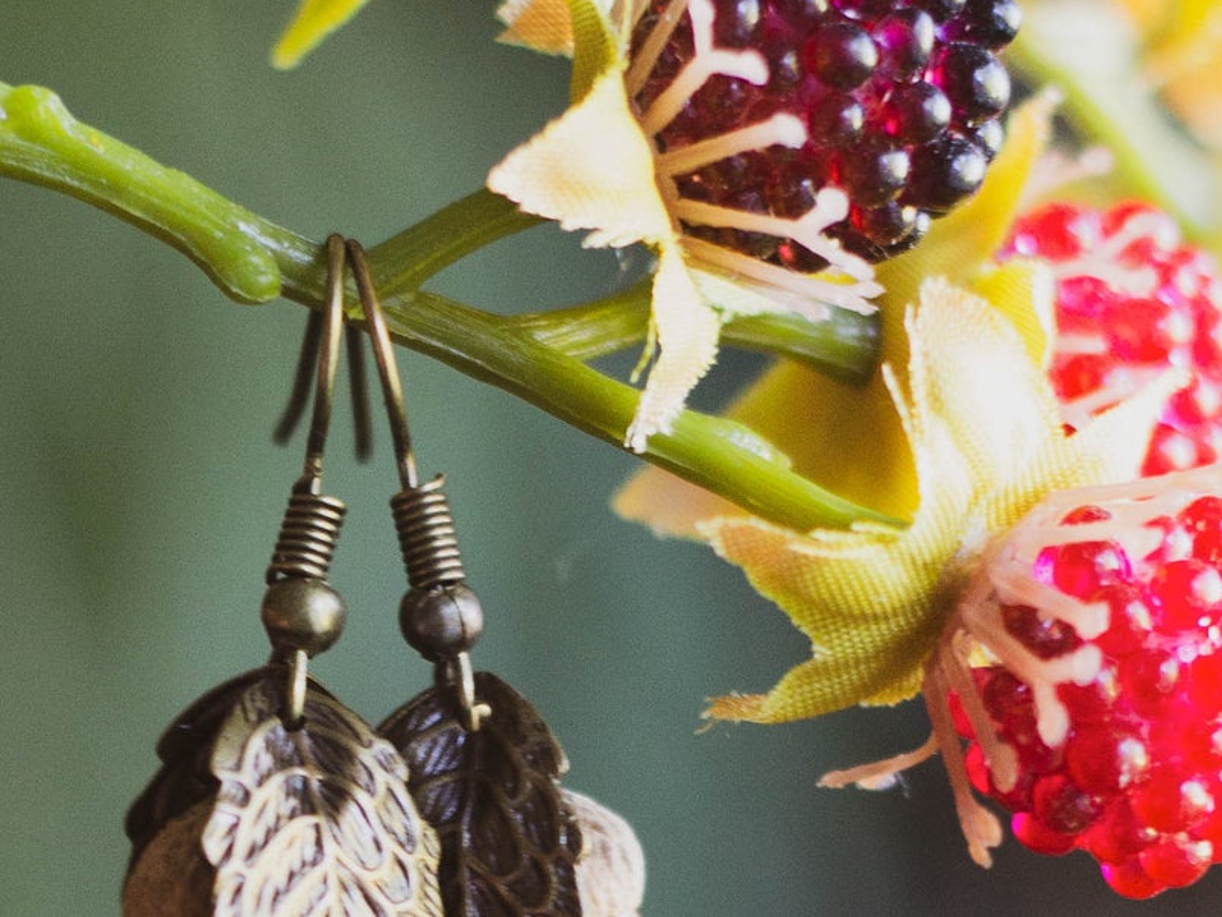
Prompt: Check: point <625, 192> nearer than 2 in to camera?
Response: no

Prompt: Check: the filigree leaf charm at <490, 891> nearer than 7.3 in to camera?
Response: yes

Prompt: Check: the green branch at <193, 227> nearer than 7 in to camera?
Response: yes

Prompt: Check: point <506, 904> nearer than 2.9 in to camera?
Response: no

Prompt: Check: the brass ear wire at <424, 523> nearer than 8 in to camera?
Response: yes

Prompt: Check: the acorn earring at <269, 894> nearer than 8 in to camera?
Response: yes

